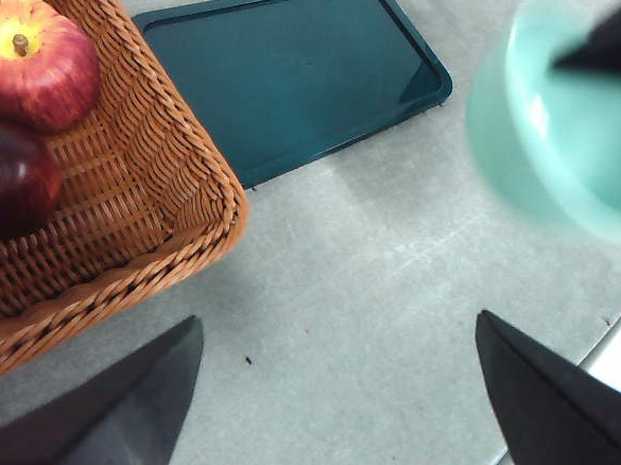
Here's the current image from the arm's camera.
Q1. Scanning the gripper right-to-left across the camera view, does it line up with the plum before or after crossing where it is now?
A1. after

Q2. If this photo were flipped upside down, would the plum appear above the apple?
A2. yes

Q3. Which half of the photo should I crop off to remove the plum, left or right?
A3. left

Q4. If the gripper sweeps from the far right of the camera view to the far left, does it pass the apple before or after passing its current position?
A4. after

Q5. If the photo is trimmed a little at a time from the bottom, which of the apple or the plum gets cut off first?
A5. the plum

